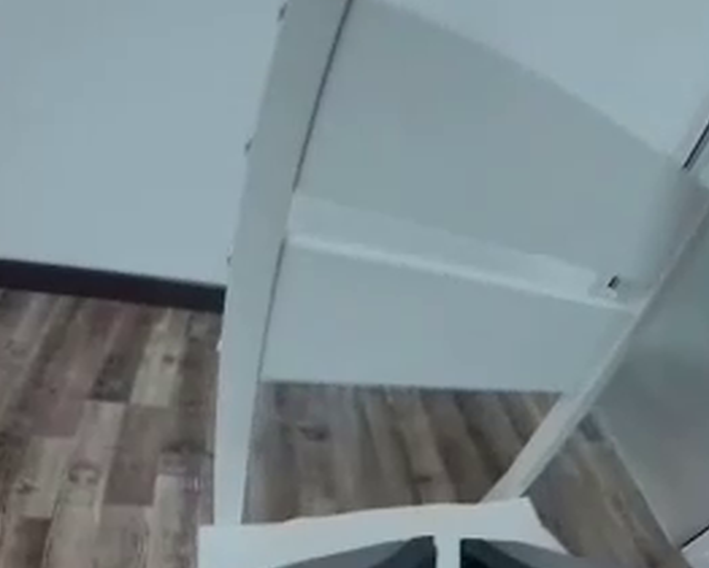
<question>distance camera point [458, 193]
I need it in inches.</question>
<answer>9.8</answer>
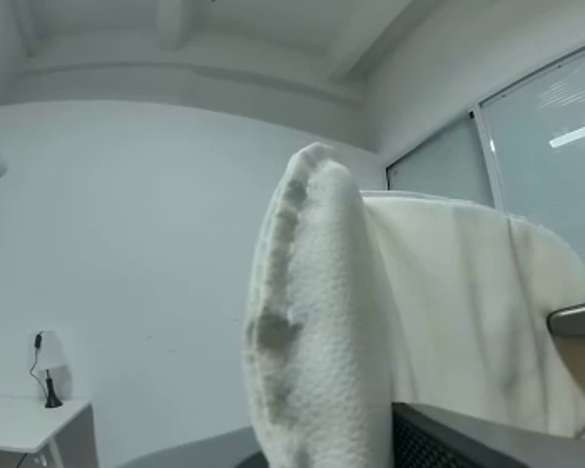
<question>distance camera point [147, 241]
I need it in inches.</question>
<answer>59.7</answer>
